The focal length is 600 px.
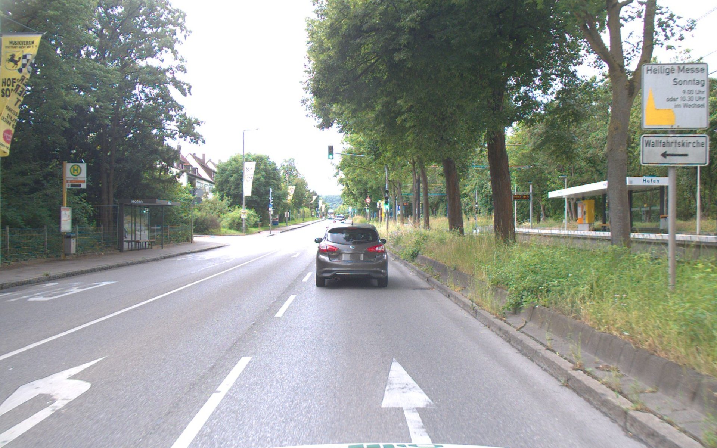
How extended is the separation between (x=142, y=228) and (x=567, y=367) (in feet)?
95.1

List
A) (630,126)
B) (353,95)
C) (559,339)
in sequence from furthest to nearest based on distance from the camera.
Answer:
1. (630,126)
2. (353,95)
3. (559,339)

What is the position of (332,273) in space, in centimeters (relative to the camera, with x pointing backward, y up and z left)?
(-1385, -116, 73)

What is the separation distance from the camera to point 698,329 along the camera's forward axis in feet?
17.4

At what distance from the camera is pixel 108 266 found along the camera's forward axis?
21.2 m

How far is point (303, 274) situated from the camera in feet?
59.0

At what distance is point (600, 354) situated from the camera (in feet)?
20.4

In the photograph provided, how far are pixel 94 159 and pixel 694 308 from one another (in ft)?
104

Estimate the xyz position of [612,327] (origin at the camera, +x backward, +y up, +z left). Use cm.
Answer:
(-636, -108, -261)

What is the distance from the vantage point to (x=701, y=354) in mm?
4759

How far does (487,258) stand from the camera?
1278 cm

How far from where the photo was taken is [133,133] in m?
30.2

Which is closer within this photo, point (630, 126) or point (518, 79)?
point (518, 79)

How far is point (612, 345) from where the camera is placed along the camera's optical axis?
19.9 ft

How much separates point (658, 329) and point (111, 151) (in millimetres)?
28100

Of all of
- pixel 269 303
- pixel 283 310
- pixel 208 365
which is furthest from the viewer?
pixel 269 303

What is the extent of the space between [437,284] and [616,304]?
8.38 meters

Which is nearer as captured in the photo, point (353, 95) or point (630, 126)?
point (353, 95)

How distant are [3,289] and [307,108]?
947 centimetres

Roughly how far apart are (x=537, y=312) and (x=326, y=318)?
3.37 meters

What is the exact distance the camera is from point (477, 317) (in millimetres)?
10076

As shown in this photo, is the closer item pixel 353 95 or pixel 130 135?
pixel 353 95

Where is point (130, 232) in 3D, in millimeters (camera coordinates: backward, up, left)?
(-32287, -603, 12496)
